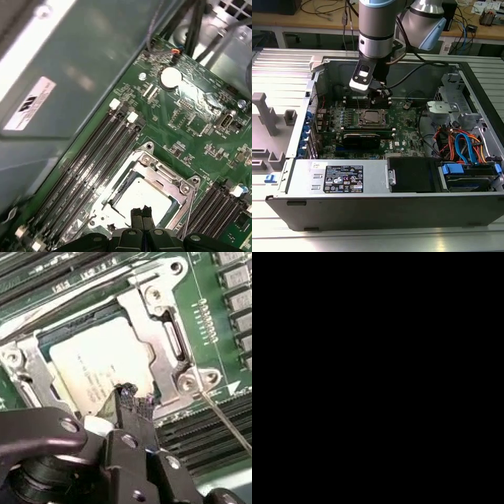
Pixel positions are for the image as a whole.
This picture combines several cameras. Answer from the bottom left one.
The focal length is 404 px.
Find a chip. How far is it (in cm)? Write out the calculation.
Location: (95, 365)
Edges: (64, 384), (146, 349)
Size in the image = sqrt((146 - 64)^2 + (384 - 349)^2) = 89 px
Real size ≈ 4.1 cm
Depth = focal length * real size / size in the image = 404 * 4.1 / 89 = 18.6 cm
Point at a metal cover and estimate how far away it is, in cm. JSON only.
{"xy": [171, 334], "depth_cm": 18.2}
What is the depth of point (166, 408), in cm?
20.6
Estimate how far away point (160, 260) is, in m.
0.17
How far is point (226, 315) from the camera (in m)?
0.18
